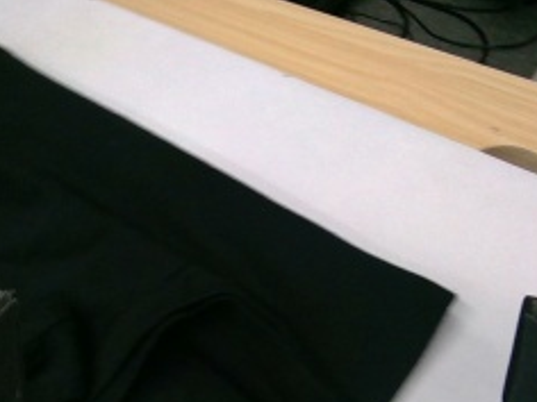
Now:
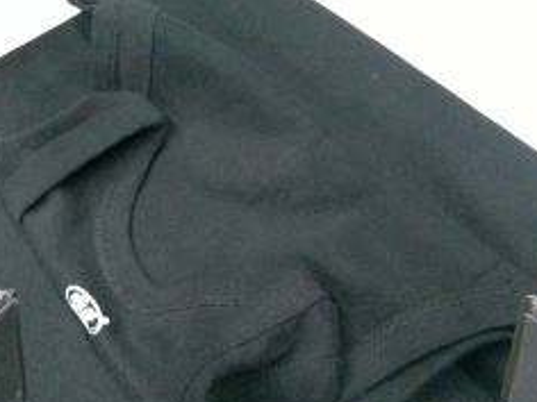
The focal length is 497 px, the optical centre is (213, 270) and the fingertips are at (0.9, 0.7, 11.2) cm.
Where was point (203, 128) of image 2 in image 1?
out of view
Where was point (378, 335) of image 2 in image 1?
[110, 337]
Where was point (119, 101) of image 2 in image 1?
out of view
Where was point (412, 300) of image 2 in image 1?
[128, 306]
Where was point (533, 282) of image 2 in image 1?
[210, 274]
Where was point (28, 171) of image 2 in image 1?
out of view
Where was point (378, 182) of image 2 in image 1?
[108, 225]
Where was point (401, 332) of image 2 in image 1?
[122, 331]
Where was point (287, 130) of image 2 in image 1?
[42, 198]
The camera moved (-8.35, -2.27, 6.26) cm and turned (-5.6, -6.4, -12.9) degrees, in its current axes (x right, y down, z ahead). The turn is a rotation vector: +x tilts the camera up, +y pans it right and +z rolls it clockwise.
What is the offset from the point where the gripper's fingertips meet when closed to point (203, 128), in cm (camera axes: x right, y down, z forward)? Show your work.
Same point in image 1: out of view, so can't triangulate
Depth by eye ≈ 23.5 cm
Right of the camera = (x - centre x) * depth / focal length = (203 - 213) * 23.5 / 497 = -0.5 cm
Down from the camera = (y - centre y) * depth / focal length = (128 - 270) * 23.5 / 497 = -6.7 cm
From the fingertips = (right, down, depth) - fingertips = (-0.5, -6.7, 23.5) - (0.9, 0.7, 11.2) = (-1.4, -7.4, 12.3) cm
Would the fingertips close on that exact spot? no
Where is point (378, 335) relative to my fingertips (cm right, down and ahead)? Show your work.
Same point in image 1: (110, 337)
Lens distortion: small
With the camera's turn undone = (110, 337) rotated by (5.6, 6.4, 12.9) degrees = (160, 270)
Parallax in x = 160 - 378 = -218 px
Pixels from centre = 160 - 213 = -53 px
Depth = (focal length * move right - pixels from centre * move ahead) / parallax = (497 * (-8.35) - (-53) * 6.26) / (-218) = (-4149.95 - (-331.78)) / (-218) = -3818.17 / (-218) = 17.5 cm
Right of the camera = (x - centre x) * depth / focal length = (378 - 213) * 17.5 / 497 = 5.8 cm
Down from the camera = (y - centre y) * depth / focal length = (335 - 270) * 17.5 / 497 = 2.3 cm
From the fingertips = (right, down, depth) - fingertips = (5.8, 2.3, 17.5) - (0.9, 0.7, 11.2) = (4.9, 1.6, 6.3) cm
Would the fingertips close on that exact spot? no
